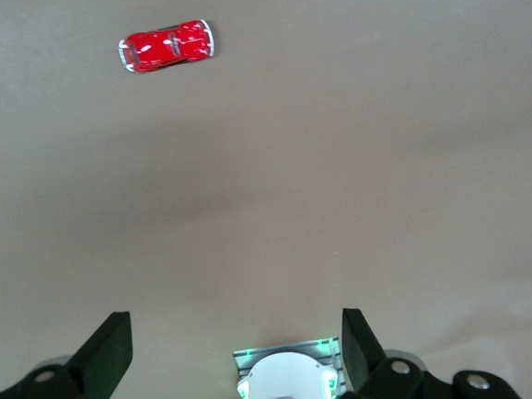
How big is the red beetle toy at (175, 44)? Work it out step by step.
True size ≈ 11.9 cm
Endpoints: (121, 57), (211, 37)
Size in the image = √((211 − 121)² + (57 − 37)²) = 92 px
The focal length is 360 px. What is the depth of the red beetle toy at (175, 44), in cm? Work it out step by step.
Distance = focal length × true size / size in the image = 360 × 11.9 / 92 = 46.6 cm
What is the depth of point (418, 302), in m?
0.60
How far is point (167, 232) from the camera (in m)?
0.55
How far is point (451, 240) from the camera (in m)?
0.56
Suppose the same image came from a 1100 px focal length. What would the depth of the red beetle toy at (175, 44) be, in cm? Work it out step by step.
Distance = focal length × true size / size in the image = 1100 × 11.9 / 92 = 142.3 cm
